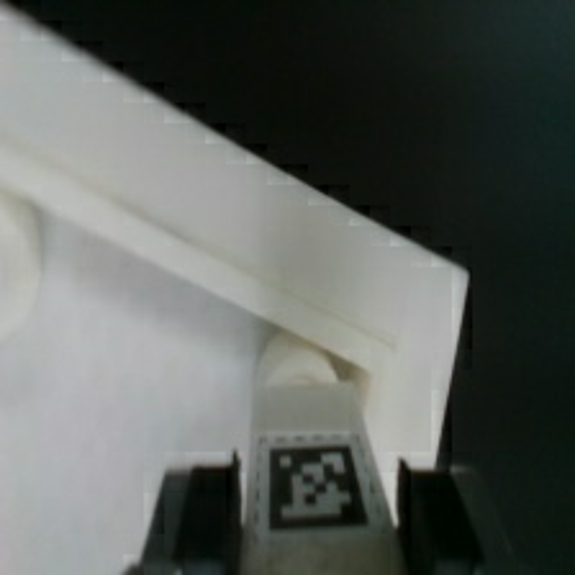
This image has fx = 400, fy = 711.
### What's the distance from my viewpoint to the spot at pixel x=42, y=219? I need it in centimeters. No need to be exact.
Close to 15 centimeters.

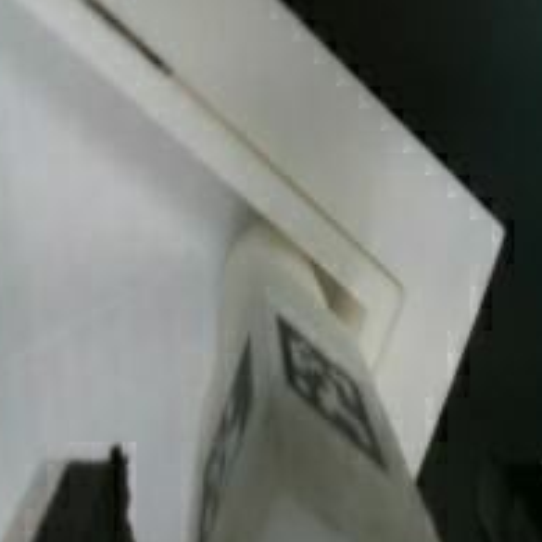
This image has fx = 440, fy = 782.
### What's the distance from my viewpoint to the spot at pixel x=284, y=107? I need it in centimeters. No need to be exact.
Close to 11 centimeters.

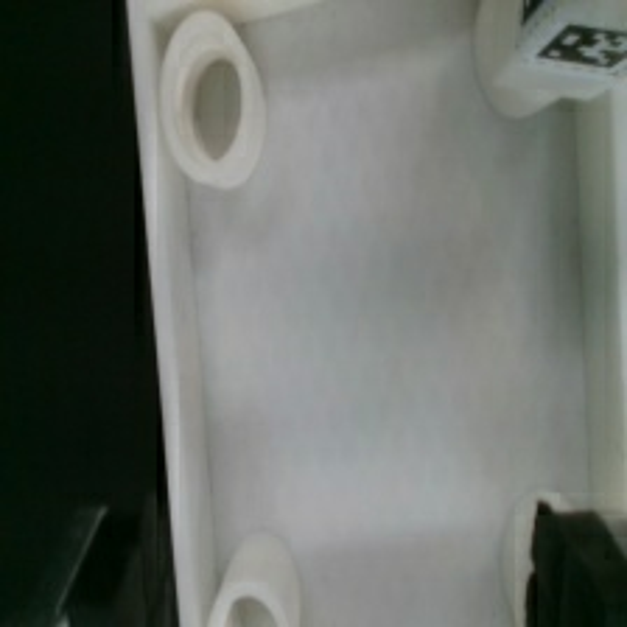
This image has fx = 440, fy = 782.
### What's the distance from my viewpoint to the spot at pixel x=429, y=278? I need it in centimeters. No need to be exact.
Close to 17 centimeters.

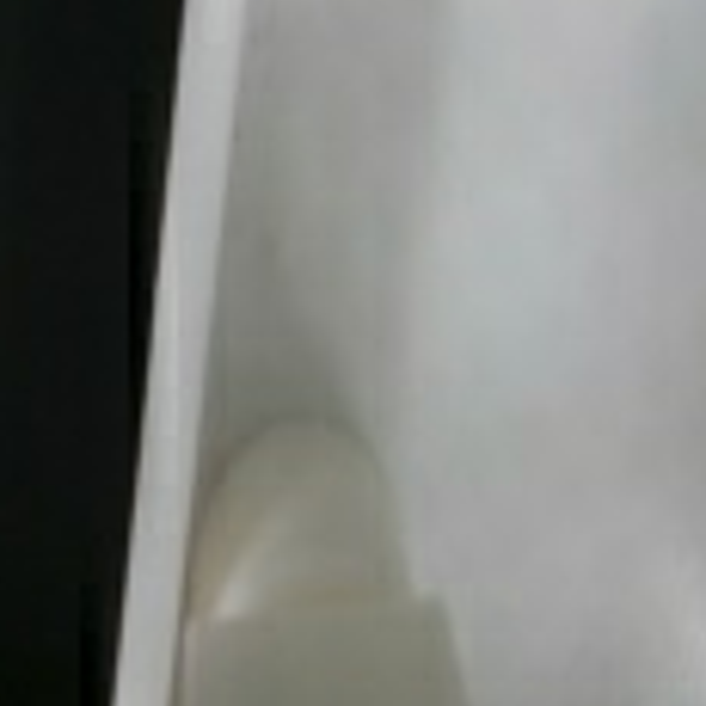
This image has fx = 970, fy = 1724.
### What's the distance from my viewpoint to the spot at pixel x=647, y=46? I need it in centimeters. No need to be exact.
Close to 14 centimeters.

